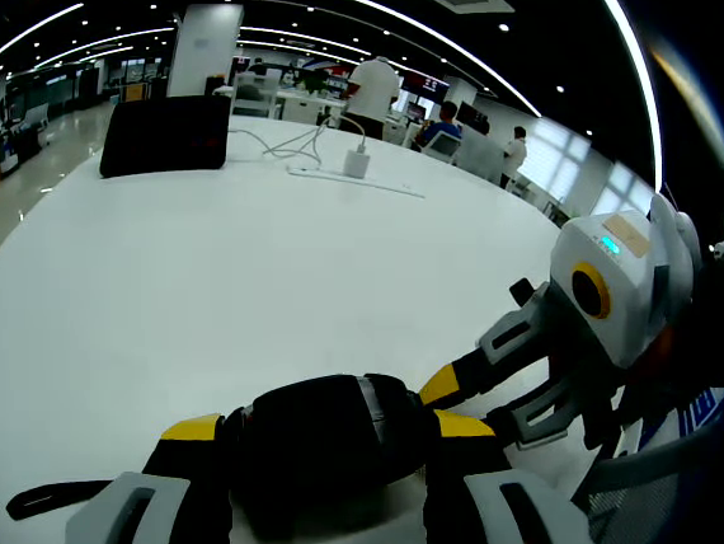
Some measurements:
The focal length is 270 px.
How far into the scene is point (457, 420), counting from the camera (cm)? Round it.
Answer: 9 cm
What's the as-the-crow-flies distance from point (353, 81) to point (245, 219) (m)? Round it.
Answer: 2.76 m
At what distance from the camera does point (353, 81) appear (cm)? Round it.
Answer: 228 cm
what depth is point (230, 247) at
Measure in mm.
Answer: 238 mm
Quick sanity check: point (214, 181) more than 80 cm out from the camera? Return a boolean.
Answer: false
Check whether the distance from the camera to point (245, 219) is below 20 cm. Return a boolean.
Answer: false
